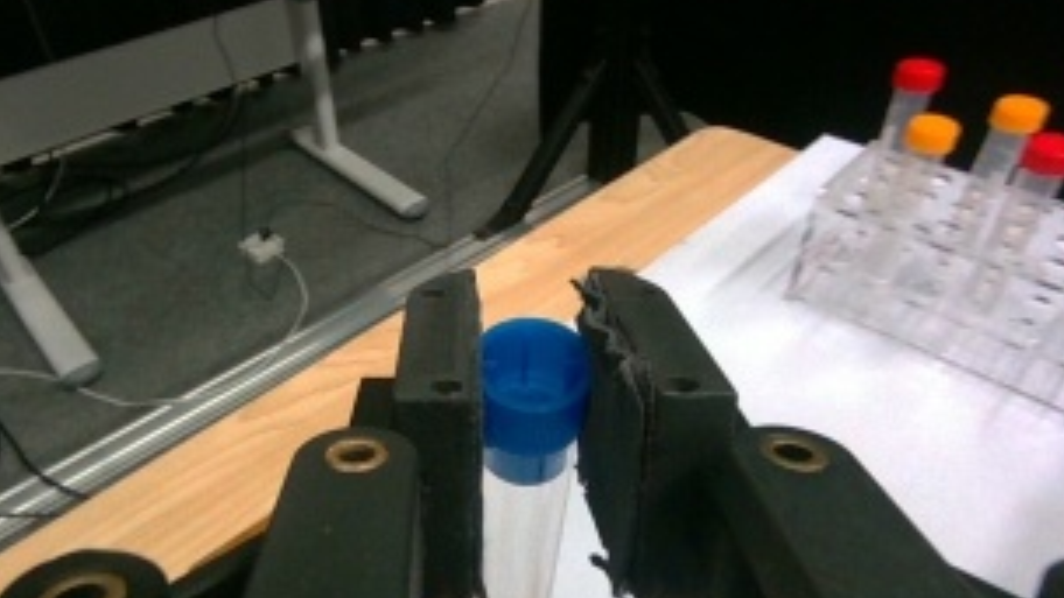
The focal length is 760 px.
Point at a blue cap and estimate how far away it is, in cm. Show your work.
Pixel: (533, 351)
Edges: (533, 319), (540, 479)
Size in the image = √((540 − 533)² + (479 − 319)²) = 160 px
Real size ≈ 2.0 cm
Depth = focal length × real size / size in the image = 760 × 2.0 / 160 = 9.5 cm
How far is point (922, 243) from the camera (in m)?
0.387
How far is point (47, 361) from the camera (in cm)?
136.6
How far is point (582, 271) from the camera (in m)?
0.513
